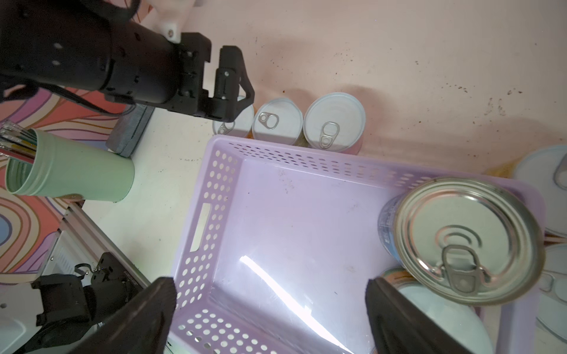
Q: What translation, sideways and vertical only, points the jaws at the pink-labelled can @ (335,116)?
A: To line the gripper up with the pink-labelled can @ (335,116), it should move 7.6 centimeters to the right and 3.9 centimeters up.
